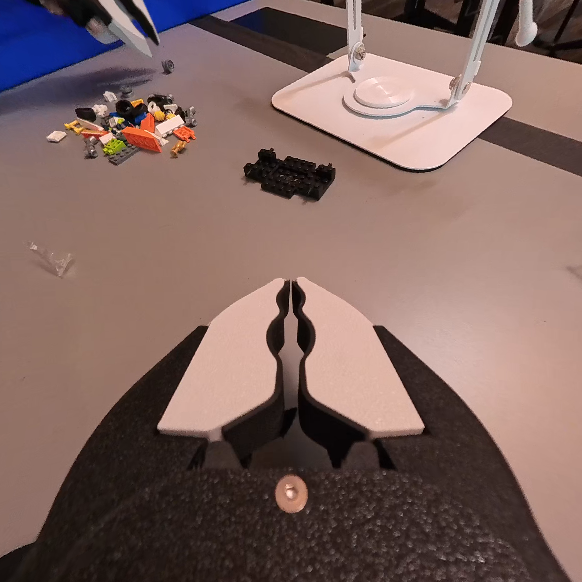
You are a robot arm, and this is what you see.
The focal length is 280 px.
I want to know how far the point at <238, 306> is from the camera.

about 106 mm

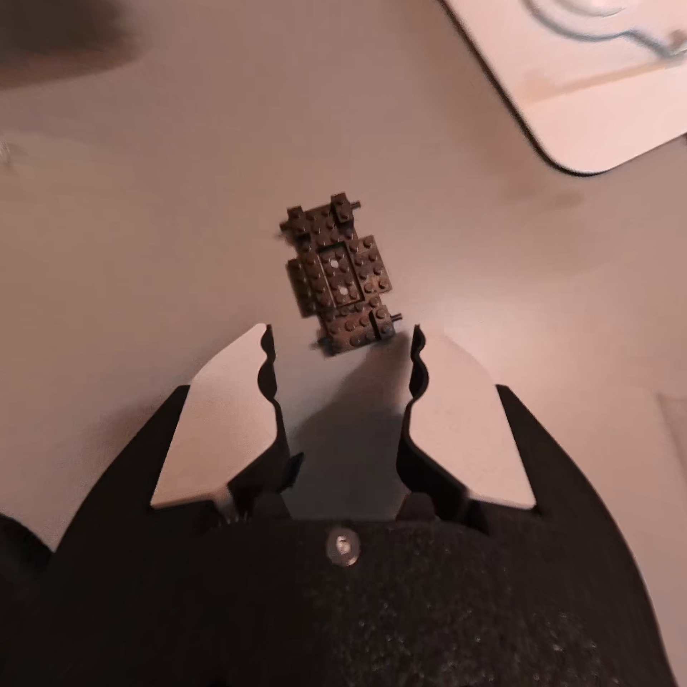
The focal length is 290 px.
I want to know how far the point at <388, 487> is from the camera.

about 144 mm

